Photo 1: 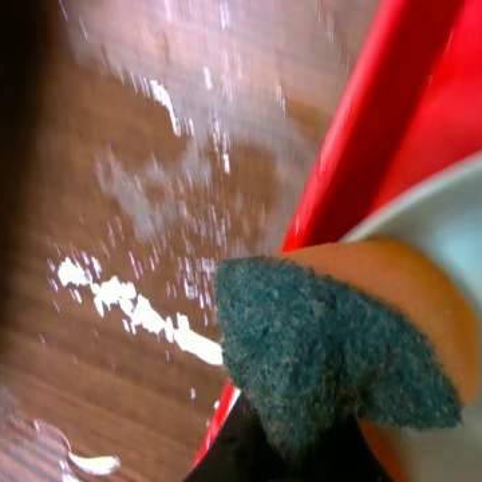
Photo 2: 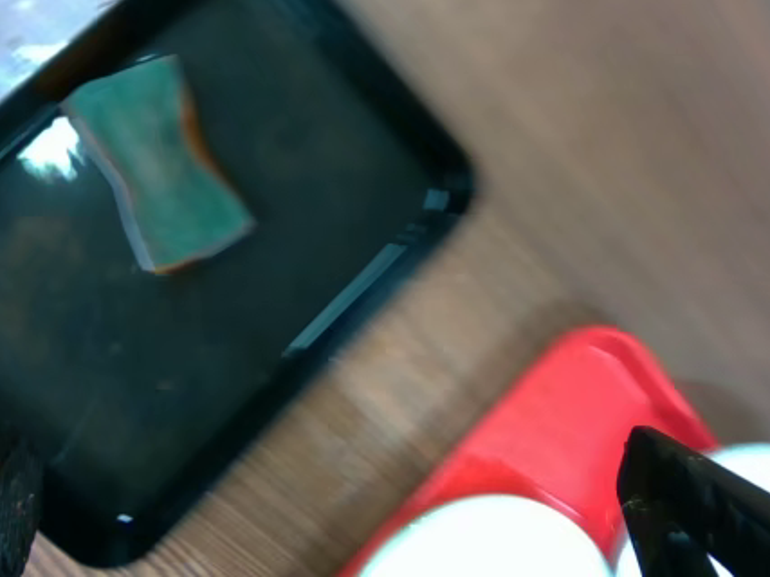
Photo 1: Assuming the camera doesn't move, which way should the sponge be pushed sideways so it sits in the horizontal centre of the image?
left
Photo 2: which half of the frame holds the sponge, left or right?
left
